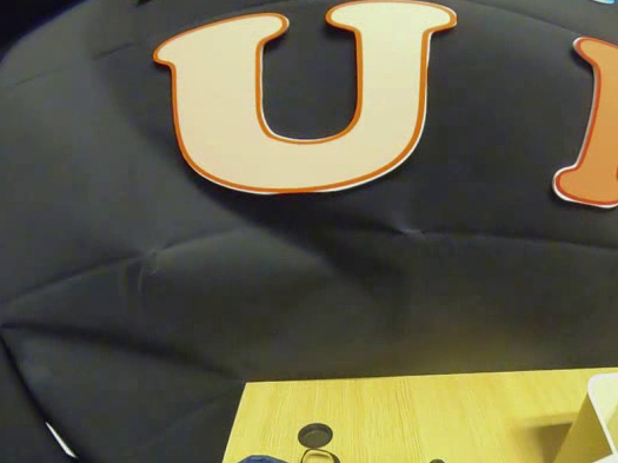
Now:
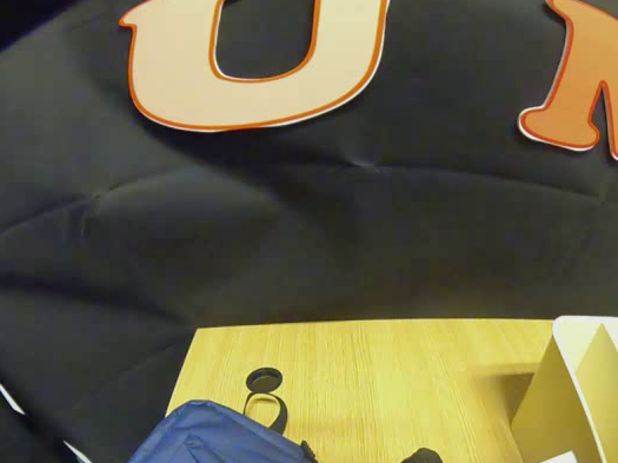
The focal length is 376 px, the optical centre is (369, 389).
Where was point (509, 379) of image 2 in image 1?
[545, 431]
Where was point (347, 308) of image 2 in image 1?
[393, 364]
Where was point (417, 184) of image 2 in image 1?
[459, 249]
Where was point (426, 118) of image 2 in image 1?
[467, 185]
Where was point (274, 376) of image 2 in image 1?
[325, 431]
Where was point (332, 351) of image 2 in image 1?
[379, 406]
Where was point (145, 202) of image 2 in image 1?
[200, 261]
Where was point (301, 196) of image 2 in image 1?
[351, 261]
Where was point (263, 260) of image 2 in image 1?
[314, 320]
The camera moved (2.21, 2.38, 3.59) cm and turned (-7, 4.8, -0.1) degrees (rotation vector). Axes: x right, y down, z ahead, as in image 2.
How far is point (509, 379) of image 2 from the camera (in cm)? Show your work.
Same point in image 1: (545, 431)
Lens distortion: too large to triangulate
Depth ≈ 57.1 cm
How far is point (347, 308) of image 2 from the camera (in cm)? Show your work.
Same point in image 1: (393, 364)
Lens distortion: too large to triangulate
Depth ≈ 60.7 cm
